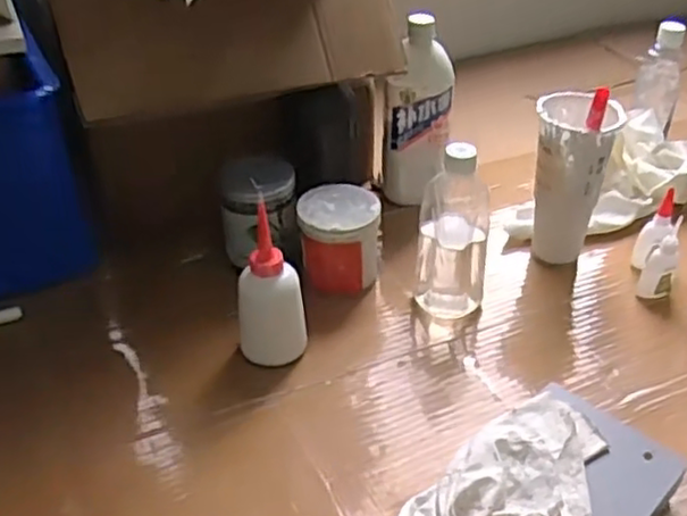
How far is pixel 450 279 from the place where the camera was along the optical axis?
2.479ft

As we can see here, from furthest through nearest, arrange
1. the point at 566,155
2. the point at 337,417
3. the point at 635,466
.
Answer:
1. the point at 566,155
2. the point at 337,417
3. the point at 635,466

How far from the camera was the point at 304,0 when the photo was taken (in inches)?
31.73

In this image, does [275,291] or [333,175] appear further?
[333,175]

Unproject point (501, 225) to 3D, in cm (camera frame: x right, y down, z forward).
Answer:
(19.3, -4.0, 91.5)

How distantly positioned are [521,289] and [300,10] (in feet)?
1.327

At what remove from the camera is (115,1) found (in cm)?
74.4

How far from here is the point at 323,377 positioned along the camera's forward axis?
724 millimetres

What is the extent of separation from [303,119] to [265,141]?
48 mm

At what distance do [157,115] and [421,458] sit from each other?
42.7 cm

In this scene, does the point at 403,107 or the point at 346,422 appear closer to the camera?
the point at 346,422

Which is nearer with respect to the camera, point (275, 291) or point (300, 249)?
point (275, 291)

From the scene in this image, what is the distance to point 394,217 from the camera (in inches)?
38.34

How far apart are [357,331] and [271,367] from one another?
9.6cm

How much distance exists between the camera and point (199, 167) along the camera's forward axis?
81.7 cm

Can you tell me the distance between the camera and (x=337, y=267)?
0.800 m

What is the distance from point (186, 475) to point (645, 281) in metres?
0.519

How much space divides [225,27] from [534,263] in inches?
16.98

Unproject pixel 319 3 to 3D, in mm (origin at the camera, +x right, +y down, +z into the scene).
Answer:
(-24, -266, 814)

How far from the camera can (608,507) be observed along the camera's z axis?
546 mm

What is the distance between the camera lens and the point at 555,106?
0.790 meters

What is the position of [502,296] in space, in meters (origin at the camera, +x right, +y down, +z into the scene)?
(0.194, 0.046, 0.913)

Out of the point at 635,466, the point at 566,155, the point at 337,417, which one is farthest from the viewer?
the point at 566,155
